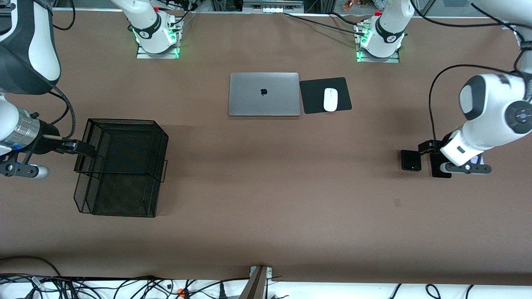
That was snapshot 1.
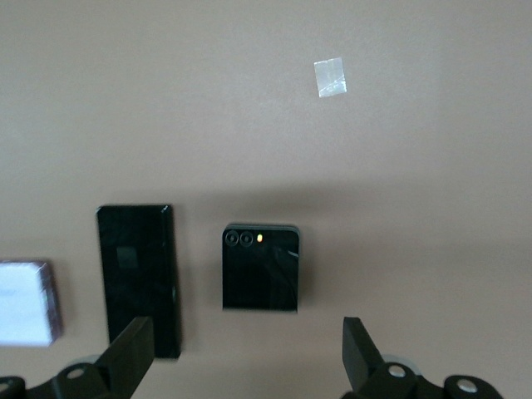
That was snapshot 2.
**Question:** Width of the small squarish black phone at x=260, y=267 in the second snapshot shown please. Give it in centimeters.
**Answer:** 7.0 cm

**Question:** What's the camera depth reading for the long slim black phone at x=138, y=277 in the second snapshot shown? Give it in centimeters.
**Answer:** 31.3 cm

